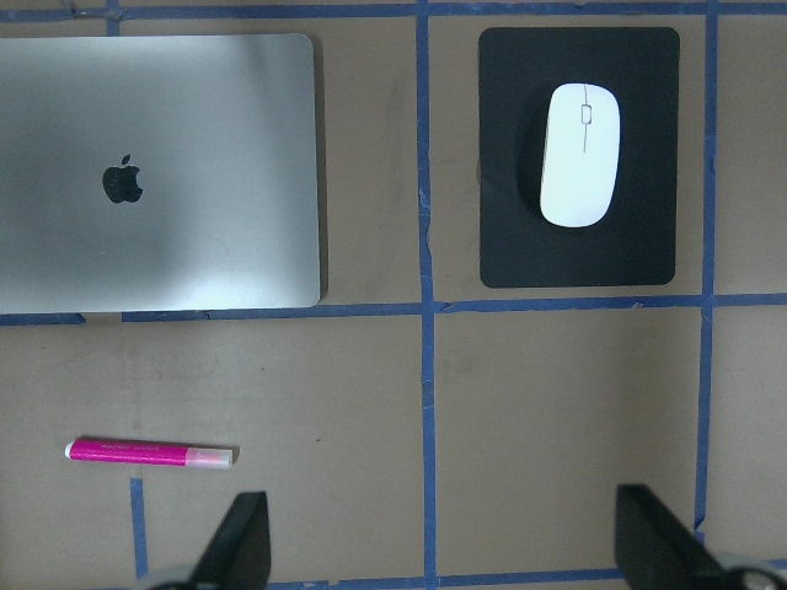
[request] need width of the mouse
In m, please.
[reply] 0.058m
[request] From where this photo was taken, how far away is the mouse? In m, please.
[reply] 0.444m
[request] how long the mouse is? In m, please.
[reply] 0.112m
